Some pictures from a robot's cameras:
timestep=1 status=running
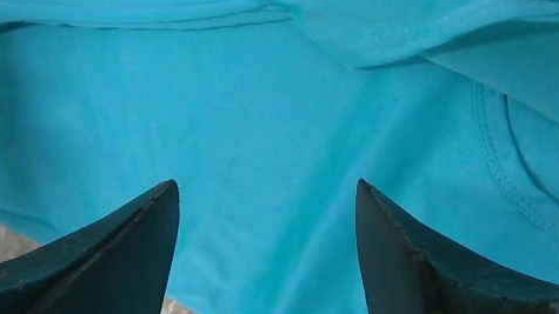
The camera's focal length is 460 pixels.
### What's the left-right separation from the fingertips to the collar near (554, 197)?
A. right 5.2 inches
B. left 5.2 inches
A

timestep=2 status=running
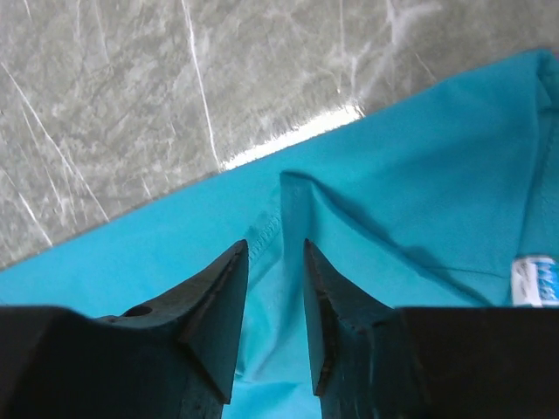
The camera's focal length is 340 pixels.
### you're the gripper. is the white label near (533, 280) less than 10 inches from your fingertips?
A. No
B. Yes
B

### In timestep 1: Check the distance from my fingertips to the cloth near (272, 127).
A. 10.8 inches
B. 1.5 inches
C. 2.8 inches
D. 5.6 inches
D

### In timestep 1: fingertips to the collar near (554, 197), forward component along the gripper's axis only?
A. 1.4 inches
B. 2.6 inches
A

